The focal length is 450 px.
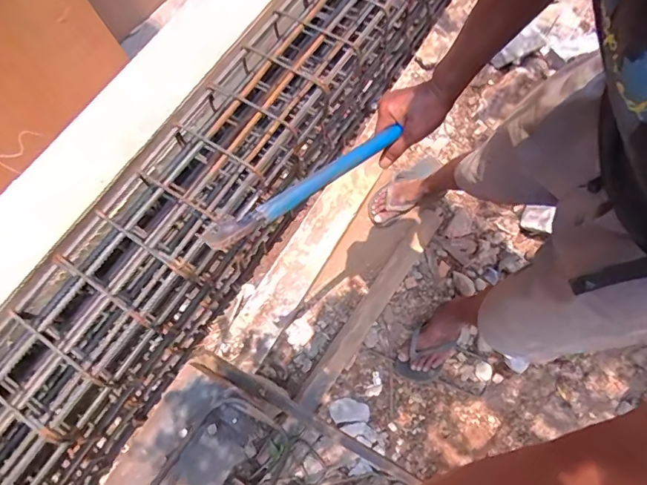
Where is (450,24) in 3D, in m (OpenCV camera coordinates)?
(0.469, -0.805, 1.662)

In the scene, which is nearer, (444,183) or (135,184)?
(135,184)

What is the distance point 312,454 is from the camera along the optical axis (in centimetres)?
122.8

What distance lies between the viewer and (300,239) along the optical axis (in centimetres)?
135.8

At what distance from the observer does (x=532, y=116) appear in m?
0.706

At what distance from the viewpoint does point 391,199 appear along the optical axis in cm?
143.9

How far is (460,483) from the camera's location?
1.112 ft

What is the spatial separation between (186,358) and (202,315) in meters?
0.161

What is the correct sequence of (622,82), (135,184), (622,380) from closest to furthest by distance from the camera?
(622,82), (135,184), (622,380)

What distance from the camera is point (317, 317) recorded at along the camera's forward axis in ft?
4.557

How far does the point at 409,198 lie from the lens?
1402 mm

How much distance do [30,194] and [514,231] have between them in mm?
1353

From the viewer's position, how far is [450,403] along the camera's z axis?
49.75 inches

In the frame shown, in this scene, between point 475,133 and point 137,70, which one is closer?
point 137,70

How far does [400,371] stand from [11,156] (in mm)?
1415

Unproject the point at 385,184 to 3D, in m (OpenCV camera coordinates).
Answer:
(0.203, -0.190, 1.475)

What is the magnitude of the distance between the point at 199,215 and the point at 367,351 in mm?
633

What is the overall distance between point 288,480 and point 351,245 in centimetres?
70.1

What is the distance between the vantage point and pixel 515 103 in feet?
5.204

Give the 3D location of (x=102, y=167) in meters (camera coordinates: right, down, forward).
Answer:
(-0.578, -0.197, 1.182)

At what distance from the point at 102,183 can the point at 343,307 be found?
76.5 cm

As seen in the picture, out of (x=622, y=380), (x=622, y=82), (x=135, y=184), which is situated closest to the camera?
(x=622, y=82)

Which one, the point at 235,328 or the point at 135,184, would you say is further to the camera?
the point at 235,328
